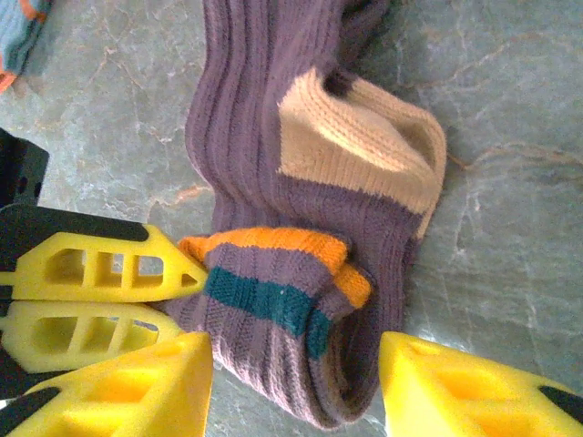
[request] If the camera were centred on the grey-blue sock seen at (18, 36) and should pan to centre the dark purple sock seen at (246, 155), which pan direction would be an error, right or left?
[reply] left
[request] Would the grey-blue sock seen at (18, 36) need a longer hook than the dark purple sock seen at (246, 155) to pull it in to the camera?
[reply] yes
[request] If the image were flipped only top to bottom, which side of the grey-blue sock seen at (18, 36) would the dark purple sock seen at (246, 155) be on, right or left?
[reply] right
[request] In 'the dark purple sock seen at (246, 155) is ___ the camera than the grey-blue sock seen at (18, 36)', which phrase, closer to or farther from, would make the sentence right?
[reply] closer to
